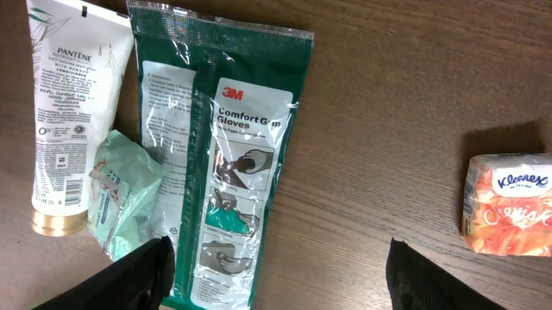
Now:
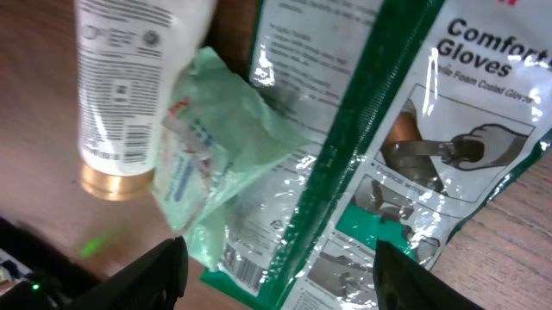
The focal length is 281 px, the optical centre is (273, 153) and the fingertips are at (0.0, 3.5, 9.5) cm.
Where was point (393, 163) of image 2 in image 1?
[219, 177]
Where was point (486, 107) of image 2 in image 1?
[248, 142]
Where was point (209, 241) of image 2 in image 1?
[127, 248]
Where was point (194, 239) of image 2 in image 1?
[117, 249]
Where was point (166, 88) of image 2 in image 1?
[91, 155]
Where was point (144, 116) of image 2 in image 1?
[77, 174]
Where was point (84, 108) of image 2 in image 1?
[38, 172]
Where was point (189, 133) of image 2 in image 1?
[106, 178]
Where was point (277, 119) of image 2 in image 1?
[154, 162]
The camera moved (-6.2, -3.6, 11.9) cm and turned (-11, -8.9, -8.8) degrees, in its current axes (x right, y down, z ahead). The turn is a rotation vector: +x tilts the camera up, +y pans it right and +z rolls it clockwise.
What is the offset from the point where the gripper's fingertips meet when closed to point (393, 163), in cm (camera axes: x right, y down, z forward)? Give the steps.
In image 1: (219, 177)
Lens distortion: small
With the camera's turn undone = (219, 177) rotated by (11, 8.9, 8.8) degrees = (264, 118)
Disparity in x = 264 - 393 = -129 px
Pixels from centre = 264 - 273 = -9 px
Depth = (focal length · move right - pixels from centre · move ahead) / disparity = (281 · (-6.2) - (-9) · 11.9) / (-129) = (-1742.2 - (-107.1)) / (-129) = -1635.1 / (-129) = 12.7 cm
Right of the camera = (x - centre x) · depth / focal length = (393 - 273) · 12.7 / 281 = 5.4 cm
Down from the camera = (y - centre y) · depth / focal length = (163 - 153) · 12.7 / 281 = 0.5 cm
From the fingertips = (right, down, depth) - fingertips = (5.4, 0.5, 12.7) - (0.0, 3.5, 9.5) = (5.4, -3.0, 3.2) cm
Is that point where the fingertips would close? no
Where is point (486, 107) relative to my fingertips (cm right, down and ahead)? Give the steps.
In image 1: (248, 142)
Lens distortion: small
With the camera's turn undone = (248, 142) rotated by (11, 8.9, 8.8) degrees = (298, 87)
Disparity in x = 298 - 486 = -188 px
Pixels from centre = 298 - 273 = 25 px
Depth = (focal length · move right - pixels from centre · move ahead) / disparity = (281 · (-6.2) - 25 · 11.9) / (-188) = (-1742.2 - 297.5) / (-188) = -2039.7 / (-188) = 10.8 cm
Right of the camera = (x - centre x) · depth / focal length = (486 - 273) · 10.8 / 281 = 8.2 cm
Down from the camera = (y - centre y) · depth / focal length = (107 - 153) · 10.8 / 281 = -1.8 cm
From the fingertips = (right, down, depth) - fingertips = (8.2, -1.8, 10.8) - (0.0, 3.5, 9.5) = (8.2, -5.3, 1.3) cm
Is that point where the fingertips would close? no
